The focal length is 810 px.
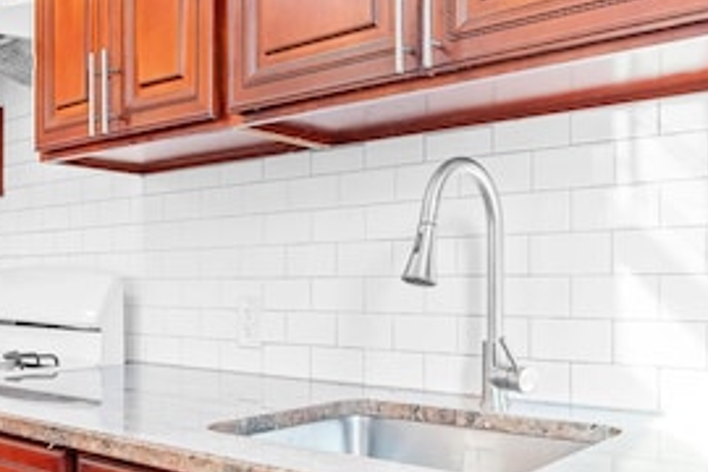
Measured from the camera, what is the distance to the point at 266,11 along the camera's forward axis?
1.54 m

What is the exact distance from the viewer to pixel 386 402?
1.56m

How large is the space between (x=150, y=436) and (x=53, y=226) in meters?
1.58

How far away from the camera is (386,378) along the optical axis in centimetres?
174

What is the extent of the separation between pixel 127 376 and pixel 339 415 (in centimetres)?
68

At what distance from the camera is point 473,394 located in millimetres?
1610

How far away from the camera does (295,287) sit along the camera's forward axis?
1.94 meters

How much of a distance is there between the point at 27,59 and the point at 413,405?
64.6 inches

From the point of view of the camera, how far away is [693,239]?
4.48ft

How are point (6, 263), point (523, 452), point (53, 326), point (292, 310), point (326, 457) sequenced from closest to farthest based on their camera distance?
point (326, 457) → point (523, 452) → point (292, 310) → point (53, 326) → point (6, 263)

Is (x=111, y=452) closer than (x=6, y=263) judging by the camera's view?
Yes

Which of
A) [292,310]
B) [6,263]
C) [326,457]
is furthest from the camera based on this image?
[6,263]

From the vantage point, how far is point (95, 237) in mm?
2471

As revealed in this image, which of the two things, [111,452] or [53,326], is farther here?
[53,326]

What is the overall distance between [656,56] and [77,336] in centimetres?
170

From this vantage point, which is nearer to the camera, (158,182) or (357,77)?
(357,77)

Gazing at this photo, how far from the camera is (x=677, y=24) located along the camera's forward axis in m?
1.07

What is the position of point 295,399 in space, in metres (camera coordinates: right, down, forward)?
(-0.12, 0.33, 1.60)

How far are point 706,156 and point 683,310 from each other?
261 millimetres

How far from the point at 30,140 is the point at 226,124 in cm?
134

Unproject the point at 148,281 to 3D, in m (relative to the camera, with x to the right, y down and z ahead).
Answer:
(-0.59, 0.14, 2.31)

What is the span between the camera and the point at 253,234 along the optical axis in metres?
2.04

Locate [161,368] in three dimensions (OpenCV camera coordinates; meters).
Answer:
(-0.52, 0.36, 2.18)
